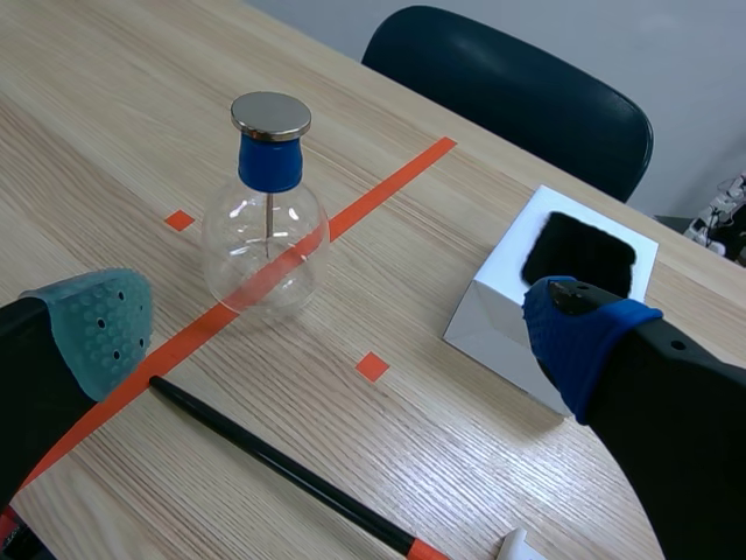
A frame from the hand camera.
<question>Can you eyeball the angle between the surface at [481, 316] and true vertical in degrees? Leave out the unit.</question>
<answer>1</answer>
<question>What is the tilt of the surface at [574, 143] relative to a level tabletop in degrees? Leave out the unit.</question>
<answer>53</answer>
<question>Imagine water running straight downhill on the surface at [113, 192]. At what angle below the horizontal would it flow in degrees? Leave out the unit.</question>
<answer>0</answer>
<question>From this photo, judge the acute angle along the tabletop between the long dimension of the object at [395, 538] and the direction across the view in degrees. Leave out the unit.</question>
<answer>30</answer>
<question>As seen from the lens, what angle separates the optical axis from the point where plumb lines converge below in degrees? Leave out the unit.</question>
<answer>40</answer>
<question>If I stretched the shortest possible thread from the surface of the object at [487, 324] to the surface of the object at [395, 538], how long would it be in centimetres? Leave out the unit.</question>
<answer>14</answer>
